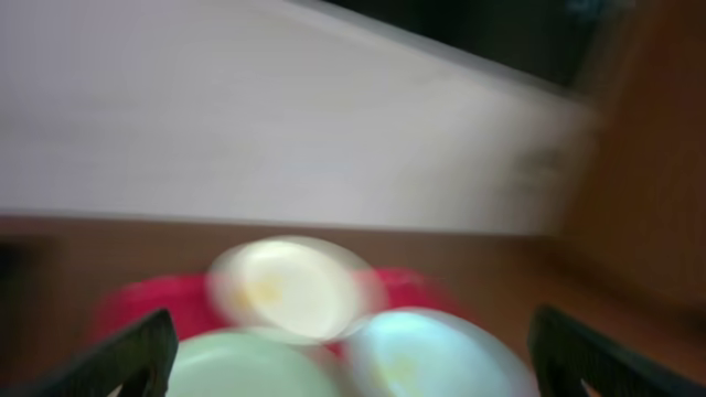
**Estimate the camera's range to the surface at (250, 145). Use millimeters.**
I'd estimate 602 millimeters.

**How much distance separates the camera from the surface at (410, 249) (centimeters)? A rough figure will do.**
70 centimeters or so.

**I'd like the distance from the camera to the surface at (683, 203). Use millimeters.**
Approximately 767 millimeters.

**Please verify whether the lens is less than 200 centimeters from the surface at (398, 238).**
yes

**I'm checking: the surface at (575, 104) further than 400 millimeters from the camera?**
yes

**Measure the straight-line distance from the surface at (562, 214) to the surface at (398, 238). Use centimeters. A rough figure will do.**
Looks like 60 centimeters.

